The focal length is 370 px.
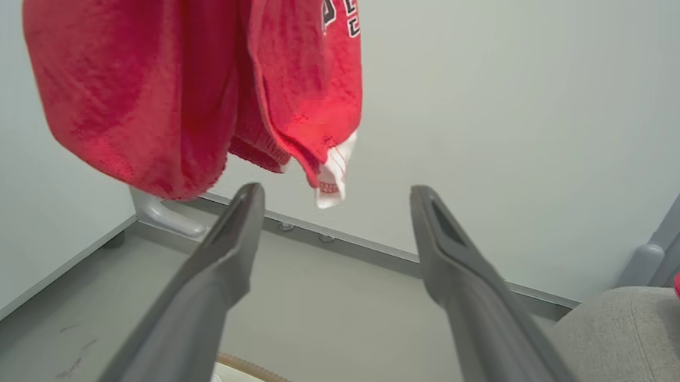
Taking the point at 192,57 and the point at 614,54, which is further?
the point at 614,54

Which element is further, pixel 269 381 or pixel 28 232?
pixel 28 232

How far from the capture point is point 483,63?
0.550m

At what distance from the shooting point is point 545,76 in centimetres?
53.4

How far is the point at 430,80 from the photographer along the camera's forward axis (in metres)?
0.584

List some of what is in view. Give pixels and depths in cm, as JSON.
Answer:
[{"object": "jersey", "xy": [174, 46], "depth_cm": 13.9}]

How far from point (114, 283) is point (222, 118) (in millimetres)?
717

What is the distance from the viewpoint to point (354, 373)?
2.043 feet

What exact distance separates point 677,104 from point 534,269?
0.346 m

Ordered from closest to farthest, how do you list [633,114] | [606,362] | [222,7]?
1. [222,7]
2. [606,362]
3. [633,114]

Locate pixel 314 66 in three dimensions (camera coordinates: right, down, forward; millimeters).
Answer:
(-11, -54, 157)

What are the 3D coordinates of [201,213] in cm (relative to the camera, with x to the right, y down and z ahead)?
(-34.8, 5.7, 91.1)

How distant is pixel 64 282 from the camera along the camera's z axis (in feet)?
2.313

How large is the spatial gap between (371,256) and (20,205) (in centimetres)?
65.5

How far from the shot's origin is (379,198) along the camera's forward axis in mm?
724

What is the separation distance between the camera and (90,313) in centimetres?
65.7

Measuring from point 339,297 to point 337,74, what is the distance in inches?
25.04

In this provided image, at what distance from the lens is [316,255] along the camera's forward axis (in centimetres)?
84.4
